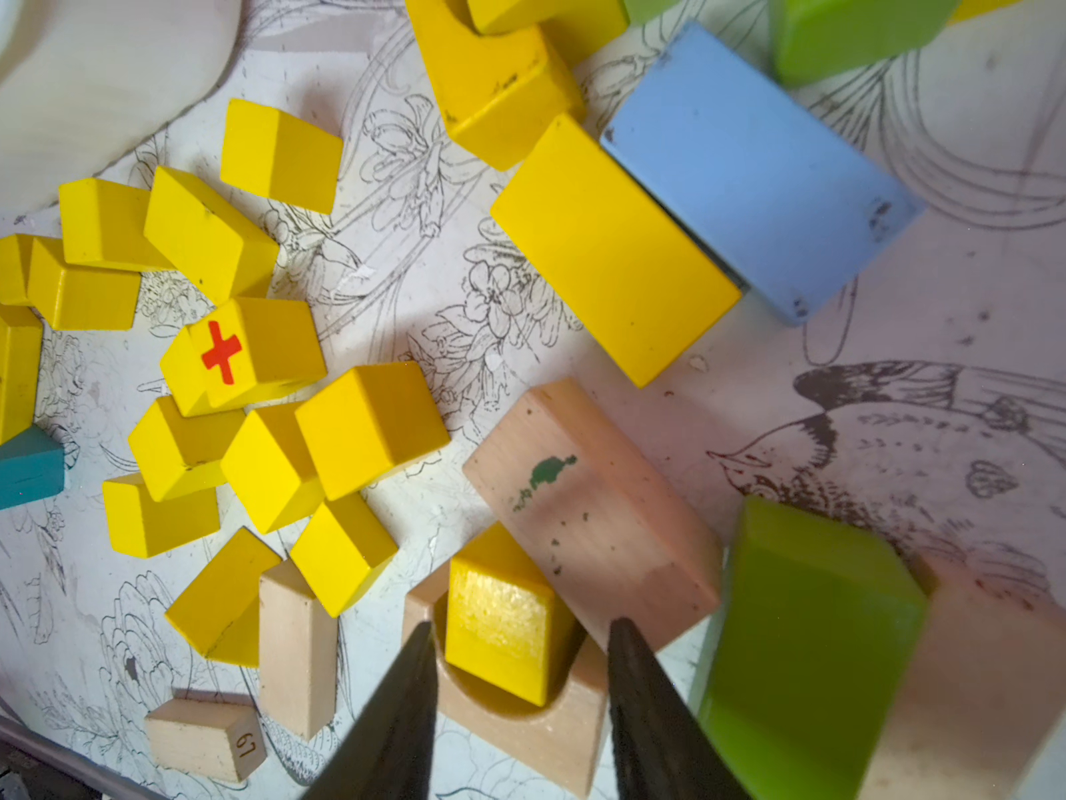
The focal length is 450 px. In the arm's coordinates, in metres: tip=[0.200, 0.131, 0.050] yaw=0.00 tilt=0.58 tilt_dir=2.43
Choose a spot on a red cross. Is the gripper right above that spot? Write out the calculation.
Red cross: pixel (224, 345)
Spot straight below the gripper: (552, 610)
Error right in the image: about -0.119 m
Error up in the image: about 0.059 m
Image right, in the arm's axes = (cos(yaw), sin(yaw)) = (cos(0.00), sin(0.00)) = (1.000, 0.000)
Image up, in the arm's axes = (-sin(yaw), cos(yaw)) = (0.000, 1.000)
Move = error right * image right + error up * image up = -0.119 * (1.000, 0.000) + 0.059 * (0.000, 1.000) = (-0.119, 0.059) m
New position = tip + move = (0.200, 0.131) + (-0.119, 0.059) = (0.081, 0.190) m
Distance to move = sqrt((-0.119)^2 + 0.059^2) = 0.133 m
Lined up (within 0.02 m)? 0.133 >= 0.02, so no
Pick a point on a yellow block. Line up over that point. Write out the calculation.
Yellow block: pixel (615, 257)
Spot straight below the gripper: (552, 610)
Error right in the image: about 0.010 m
Error up in the image: about 0.079 m
Image right, in the arm's axes = (cos(yaw), sin(yaw)) = (cos(0.00), sin(0.00)) = (1.000, 0.000)
Image up, in the arm's axes = (-sin(yaw), cos(yaw)) = (0.000, 1.000)
Move = error right * image right + error up * image up = 0.010 * (1.000, 0.000) + 0.079 * (0.000, 1.000) = (0.010, 0.079) m
New position = tip + move = (0.200, 0.131) + (0.010, 0.079) = (0.210, 0.210) m
Distance to move = sqrt(0.010^2 + 0.079^2) = 0.080 m
Already lined up (within 0.02 m)? 0.080 >= 0.02, so no
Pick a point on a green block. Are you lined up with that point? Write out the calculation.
Green block: pixel (833, 37)
Spot straight below the gripper: (552, 610)
Error right in the image: about 0.052 m
Error up in the image: about 0.114 m
Image right, in the arm's axes = (cos(yaw), sin(yaw)) = (cos(0.00), sin(0.00)) = (1.000, 0.000)
Image up, in the arm's axes = (-sin(yaw), cos(yaw)) = (0.000, 1.000)
Move = error right * image right + error up * image up = 0.052 * (1.000, 0.000) + 0.114 * (0.000, 1.000) = (0.052, 0.114) m
New position = tip + move = (0.200, 0.131) + (0.052, 0.114) = (0.252, 0.245) m
Distance to move = sqrt(0.052^2 + 0.114^2) = 0.125 m
Lined up (within 0.02 m)? 0.125 >= 0.02, so no
